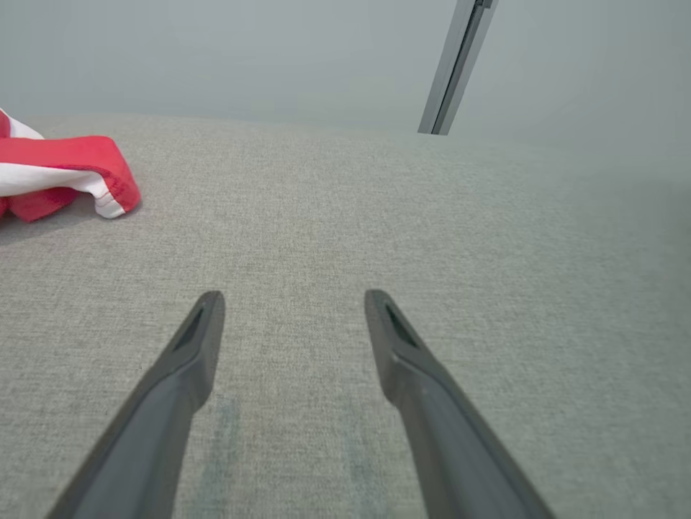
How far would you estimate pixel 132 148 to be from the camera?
0.274 meters

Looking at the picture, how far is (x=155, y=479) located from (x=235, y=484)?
0.222 feet

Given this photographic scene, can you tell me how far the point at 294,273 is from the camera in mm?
187

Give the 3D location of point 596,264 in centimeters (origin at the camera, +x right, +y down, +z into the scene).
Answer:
(15.7, 0.3, 23.7)

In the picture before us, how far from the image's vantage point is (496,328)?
182 mm

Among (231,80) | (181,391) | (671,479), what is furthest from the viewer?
(231,80)

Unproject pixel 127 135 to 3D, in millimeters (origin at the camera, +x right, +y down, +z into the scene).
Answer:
(-194, -112, 296)

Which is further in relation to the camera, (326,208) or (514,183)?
(514,183)

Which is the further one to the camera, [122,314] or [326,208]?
[326,208]

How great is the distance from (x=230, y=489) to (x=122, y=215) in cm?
17.0

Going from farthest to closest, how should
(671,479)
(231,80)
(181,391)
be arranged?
(231,80), (671,479), (181,391)

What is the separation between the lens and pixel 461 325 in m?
0.180

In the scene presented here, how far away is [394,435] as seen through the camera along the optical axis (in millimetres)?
135

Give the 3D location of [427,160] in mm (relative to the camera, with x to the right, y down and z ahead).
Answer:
(72, -88, 329)

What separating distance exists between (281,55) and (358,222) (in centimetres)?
49.4

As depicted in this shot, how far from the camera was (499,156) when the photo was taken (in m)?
0.365

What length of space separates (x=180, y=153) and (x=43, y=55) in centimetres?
50.4

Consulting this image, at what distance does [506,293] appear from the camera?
203 millimetres

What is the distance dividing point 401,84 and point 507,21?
19.3 cm

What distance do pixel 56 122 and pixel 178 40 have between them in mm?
332

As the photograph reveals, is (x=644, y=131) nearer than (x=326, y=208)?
No

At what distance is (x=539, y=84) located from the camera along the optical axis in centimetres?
69.6

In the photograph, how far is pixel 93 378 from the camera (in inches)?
5.01
